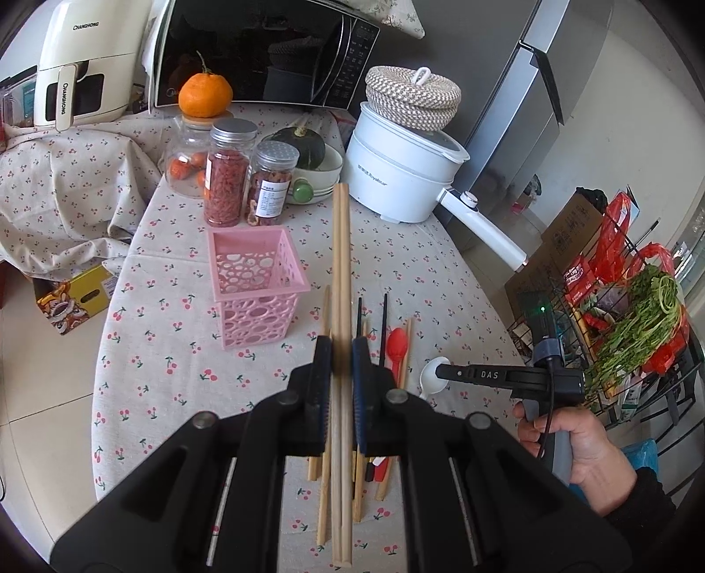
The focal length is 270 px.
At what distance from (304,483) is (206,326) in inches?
7.27

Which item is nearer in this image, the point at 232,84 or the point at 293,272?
the point at 293,272

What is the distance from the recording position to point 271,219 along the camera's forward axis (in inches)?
14.73

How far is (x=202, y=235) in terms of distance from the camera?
0.33 metres

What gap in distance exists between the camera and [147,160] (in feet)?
1.25

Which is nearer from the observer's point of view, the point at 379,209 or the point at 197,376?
the point at 197,376

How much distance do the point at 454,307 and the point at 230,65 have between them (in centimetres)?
57.7

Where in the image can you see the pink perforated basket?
(255,285)

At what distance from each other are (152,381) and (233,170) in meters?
0.25

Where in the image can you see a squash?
[303, 145]

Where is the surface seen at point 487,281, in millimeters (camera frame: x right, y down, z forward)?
(660, 21, 1093)

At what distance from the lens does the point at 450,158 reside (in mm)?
382

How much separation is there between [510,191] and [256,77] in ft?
3.28

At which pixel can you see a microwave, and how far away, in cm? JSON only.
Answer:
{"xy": [264, 53], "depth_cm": 36.0}

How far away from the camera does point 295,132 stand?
40.1 cm

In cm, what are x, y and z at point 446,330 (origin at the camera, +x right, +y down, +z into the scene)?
(15.4, 7.9, 37.0)

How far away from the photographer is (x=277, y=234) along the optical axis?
247 millimetres

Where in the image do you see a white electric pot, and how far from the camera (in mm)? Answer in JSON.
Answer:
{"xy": [403, 176], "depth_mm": 429}

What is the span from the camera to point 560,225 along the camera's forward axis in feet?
2.80

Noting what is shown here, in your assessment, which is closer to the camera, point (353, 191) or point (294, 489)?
point (294, 489)

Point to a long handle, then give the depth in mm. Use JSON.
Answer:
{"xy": [491, 232], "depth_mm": 432}

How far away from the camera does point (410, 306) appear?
38.2cm

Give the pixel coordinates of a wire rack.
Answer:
(617,331)
